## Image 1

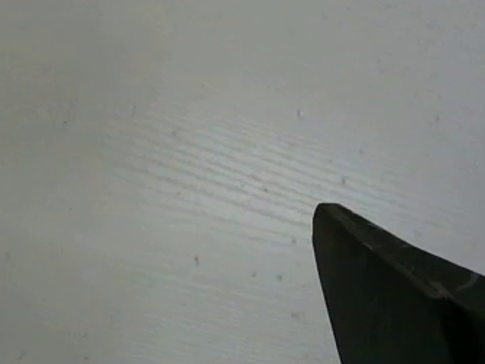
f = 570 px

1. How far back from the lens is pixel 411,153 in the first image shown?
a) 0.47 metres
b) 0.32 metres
b
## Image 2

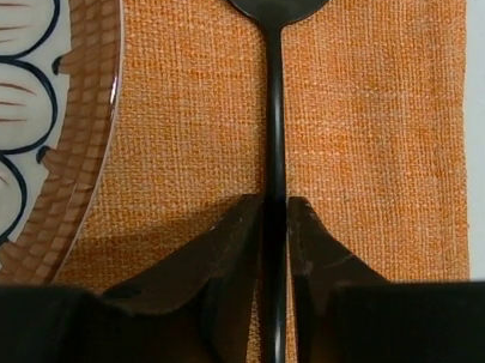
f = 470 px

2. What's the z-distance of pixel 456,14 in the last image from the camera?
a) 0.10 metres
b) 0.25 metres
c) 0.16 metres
c
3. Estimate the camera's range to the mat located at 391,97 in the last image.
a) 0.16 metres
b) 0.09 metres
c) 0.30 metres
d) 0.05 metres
a
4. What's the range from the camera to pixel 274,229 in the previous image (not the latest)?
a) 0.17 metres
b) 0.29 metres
b
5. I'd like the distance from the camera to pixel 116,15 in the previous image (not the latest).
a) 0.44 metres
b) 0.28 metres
b
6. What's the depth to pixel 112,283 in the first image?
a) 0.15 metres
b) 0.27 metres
b
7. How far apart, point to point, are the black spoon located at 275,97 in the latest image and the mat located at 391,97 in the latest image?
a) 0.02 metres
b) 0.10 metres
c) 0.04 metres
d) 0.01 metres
c
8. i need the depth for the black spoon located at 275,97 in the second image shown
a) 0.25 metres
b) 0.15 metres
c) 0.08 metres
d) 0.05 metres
b
